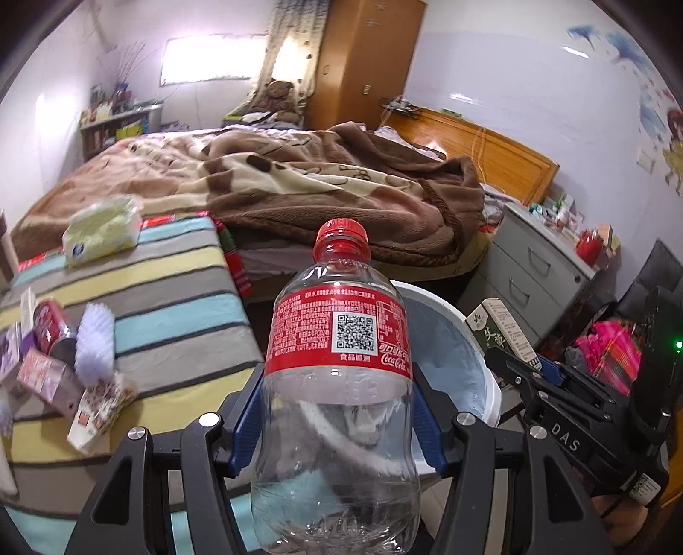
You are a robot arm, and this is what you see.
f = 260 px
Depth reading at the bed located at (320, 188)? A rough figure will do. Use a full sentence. In camera coordinates, the bed located at (320, 188) has a depth of 67 centimeters.
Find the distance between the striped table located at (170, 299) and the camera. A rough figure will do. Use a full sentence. Seen from the camera, the striped table located at (170, 299) lies at a depth of 25 centimeters.
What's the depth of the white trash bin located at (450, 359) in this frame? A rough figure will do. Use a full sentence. The estimated depth of the white trash bin located at (450, 359) from the camera is 32 centimeters.
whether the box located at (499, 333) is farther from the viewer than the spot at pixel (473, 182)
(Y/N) N
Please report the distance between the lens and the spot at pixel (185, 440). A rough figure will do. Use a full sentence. The image puts the spot at pixel (185, 440) at a depth of 6 centimeters.
